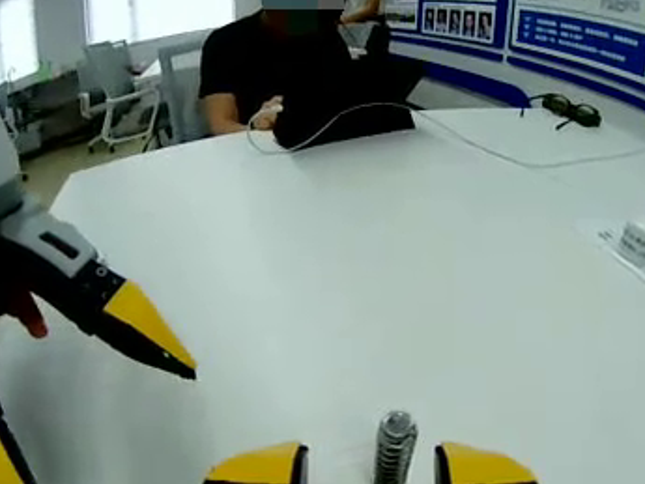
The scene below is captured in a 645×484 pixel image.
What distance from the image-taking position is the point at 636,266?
11.26 inches

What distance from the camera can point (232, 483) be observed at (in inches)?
3.18

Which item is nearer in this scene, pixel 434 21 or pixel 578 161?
pixel 578 161

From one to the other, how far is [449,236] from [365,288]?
107mm

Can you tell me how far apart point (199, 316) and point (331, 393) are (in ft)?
0.375

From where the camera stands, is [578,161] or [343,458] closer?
[343,458]

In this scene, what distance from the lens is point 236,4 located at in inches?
148.71

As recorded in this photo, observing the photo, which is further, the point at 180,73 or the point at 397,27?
the point at 397,27

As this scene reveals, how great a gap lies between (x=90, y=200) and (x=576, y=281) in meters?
0.552

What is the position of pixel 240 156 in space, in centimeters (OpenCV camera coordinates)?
(-11.7, -12.0, 53.7)

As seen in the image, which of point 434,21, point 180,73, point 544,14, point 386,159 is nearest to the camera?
point 386,159

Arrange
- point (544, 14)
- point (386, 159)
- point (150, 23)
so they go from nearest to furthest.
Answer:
point (386, 159)
point (544, 14)
point (150, 23)

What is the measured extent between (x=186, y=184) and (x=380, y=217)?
25.0 centimetres

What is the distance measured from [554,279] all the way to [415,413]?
177mm

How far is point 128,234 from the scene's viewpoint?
37.2 cm

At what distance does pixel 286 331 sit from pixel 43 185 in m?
3.437

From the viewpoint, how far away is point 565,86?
1979 mm

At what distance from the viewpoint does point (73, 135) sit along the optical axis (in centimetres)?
349.4

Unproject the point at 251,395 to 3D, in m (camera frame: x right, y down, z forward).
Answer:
(-0.042, 0.086, 0.210)

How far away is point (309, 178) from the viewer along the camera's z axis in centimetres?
46.0

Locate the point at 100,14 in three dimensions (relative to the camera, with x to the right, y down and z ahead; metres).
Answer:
(-2.531, -2.506, 3.306)

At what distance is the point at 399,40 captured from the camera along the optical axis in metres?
3.639

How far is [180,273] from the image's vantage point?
1.021 ft
